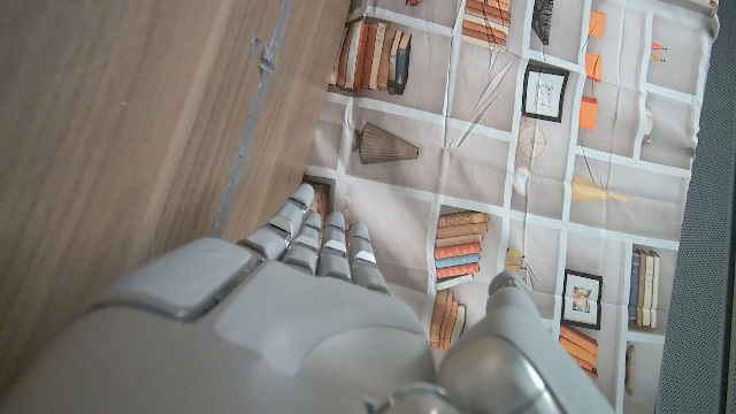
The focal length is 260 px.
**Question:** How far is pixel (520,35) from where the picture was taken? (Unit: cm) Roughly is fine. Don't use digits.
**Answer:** Fifty-five centimetres

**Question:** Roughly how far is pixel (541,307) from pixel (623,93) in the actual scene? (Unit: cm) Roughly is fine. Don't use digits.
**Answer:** Forty-nine centimetres

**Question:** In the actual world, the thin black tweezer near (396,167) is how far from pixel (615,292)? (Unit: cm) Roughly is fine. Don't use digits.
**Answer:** Can't see any thin black tweezer

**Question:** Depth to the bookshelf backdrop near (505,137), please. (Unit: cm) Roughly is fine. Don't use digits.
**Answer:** Fifty-five centimetres

